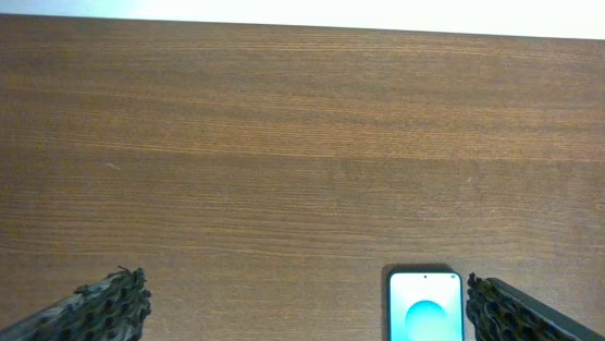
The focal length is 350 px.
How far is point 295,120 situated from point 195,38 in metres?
0.144

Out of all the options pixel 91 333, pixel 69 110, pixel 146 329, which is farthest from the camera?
pixel 69 110

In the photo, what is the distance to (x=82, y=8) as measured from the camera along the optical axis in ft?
1.277

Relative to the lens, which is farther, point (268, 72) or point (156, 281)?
point (268, 72)

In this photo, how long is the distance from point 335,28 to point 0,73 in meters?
0.364

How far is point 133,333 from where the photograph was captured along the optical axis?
9.1cm

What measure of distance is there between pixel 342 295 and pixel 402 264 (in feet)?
0.230

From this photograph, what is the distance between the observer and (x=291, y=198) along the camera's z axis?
0.372 meters

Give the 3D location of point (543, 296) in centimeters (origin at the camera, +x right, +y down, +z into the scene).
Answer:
(25.5, 13.3, 36.2)

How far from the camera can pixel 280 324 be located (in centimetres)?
35.4

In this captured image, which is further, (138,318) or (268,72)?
(268,72)

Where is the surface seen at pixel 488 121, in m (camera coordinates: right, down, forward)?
(0.208, -0.055, 0.388)

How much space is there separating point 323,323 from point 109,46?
373 millimetres

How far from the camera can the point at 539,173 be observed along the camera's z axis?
0.380m

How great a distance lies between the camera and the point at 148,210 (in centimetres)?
36.7

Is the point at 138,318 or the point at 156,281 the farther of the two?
the point at 156,281

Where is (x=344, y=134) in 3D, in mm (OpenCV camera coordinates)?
(46, -39, 382)

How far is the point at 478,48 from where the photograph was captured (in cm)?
39.9

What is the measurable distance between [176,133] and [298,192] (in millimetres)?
143

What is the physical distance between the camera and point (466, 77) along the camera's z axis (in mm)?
394

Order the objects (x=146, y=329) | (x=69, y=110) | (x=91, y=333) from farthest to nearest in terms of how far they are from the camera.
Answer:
(x=69, y=110), (x=146, y=329), (x=91, y=333)

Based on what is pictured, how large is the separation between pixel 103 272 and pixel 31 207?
10.1 centimetres

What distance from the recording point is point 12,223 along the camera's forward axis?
0.363 m
